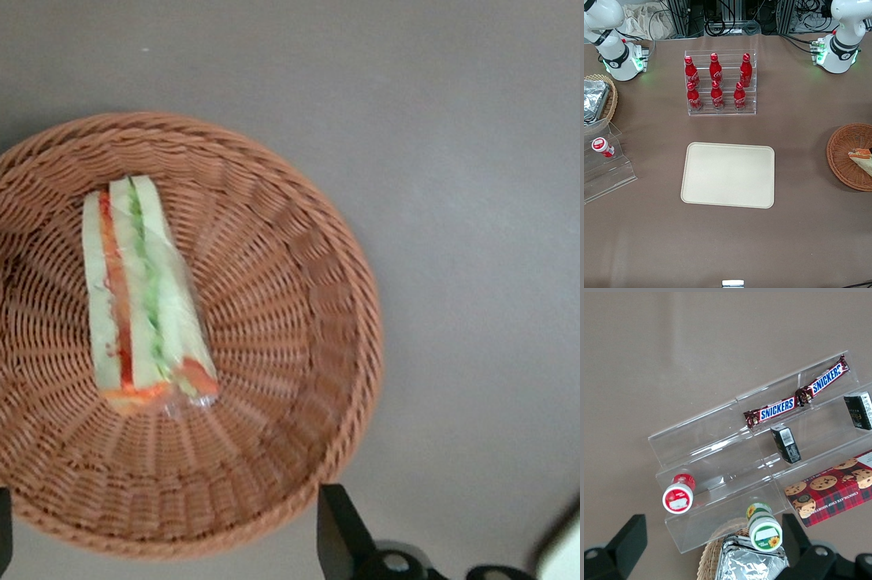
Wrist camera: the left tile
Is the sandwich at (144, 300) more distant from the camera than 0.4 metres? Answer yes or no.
No.
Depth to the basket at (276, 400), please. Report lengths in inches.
Around 15.0 inches.
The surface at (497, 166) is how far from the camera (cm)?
Around 37.4 centimetres.
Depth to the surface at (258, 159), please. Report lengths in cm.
Around 30.7 centimetres.
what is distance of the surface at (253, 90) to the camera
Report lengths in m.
Around 0.346 metres.
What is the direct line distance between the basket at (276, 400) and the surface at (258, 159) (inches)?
Around 6.8 inches.
